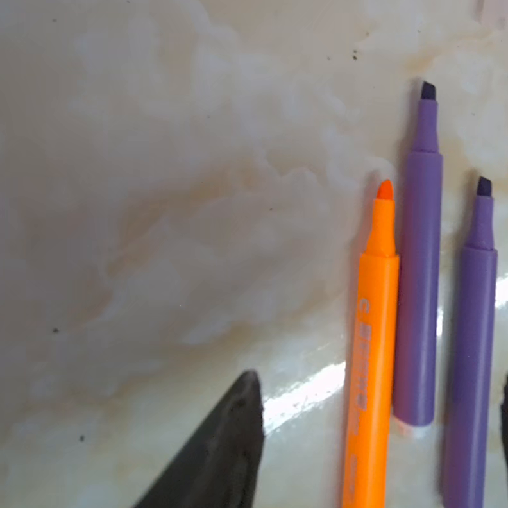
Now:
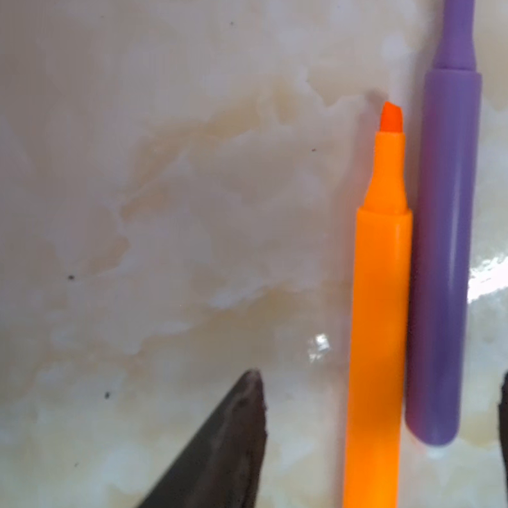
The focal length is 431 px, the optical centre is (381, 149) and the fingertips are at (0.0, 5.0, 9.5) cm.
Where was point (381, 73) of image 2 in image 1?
[320, 151]
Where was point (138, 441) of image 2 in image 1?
[110, 478]
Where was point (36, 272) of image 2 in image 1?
[25, 325]
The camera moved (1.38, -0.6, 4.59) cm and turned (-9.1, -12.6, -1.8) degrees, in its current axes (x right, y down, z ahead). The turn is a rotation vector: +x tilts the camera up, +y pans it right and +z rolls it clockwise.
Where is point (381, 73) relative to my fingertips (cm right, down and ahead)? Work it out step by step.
Same point in image 1: (320, 151)
Lens distortion: small
With the camera's turn undone = (320, 151) rotated by (9.1, 12.6, 1.8) degrees = (416, 82)
Disparity in x = 416 - 381 = 35 px
Pixels from centre = 416 - 381 = 35 px
Depth = (focal length × move right - pixels from centre × move ahead) / disparity = (431 × 1.38 - 35 × 4.59) / 35 = (594.78 - 160.65) / 35 = 434.13 / 35 = 12.4 cm
Right of the camera ≈ 0.0 cm
Down from the camera ≈ -2.0 cm
From the fingertips = (right, down, depth) - fingertips = (0.0, -2.0, 12.4) - (0.0, 5.0, 9.5) = (0.0, -7.0, 2.9) cm
Between the fingers? no
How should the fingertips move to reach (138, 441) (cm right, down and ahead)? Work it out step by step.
Same point in image 1: (110, 478)
Lens distortion: small
With the camera's turn undone = (110, 478) rotated by (9.1, 12.6, 1.8) degrees = (238, 350)
Disparity in x = 238 - 138 = 100 px
Pixels from centre = 238 - 381 = -143 px
Depth = (focal length × move right - pixels from centre × move ahead) / disparity = (431 × 1.38 - (-143) × 4.59) / 100 = (594.78 - (-656.37)) / 100 = 1251.15 / 100 = 12.5 cm
Right of the camera ≈ -7.1 cm
Down from the camera ≈ 8.0 cm
From the fingertips = (right, down, depth) - fingertips = (-7.1, 8.0, 12.5) - (0.0, 5.0, 9.5) = (-7.1, 3.0, 3.0) cm
Between the fingers? no
